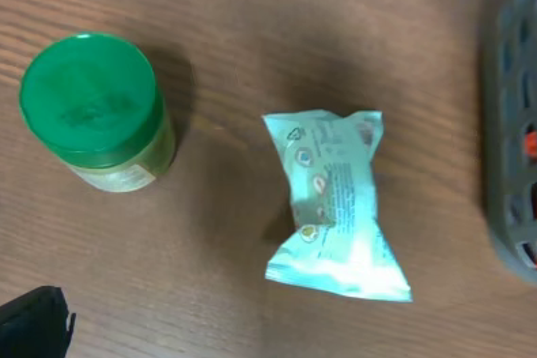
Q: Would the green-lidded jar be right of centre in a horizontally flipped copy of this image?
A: yes
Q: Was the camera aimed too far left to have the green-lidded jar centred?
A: no
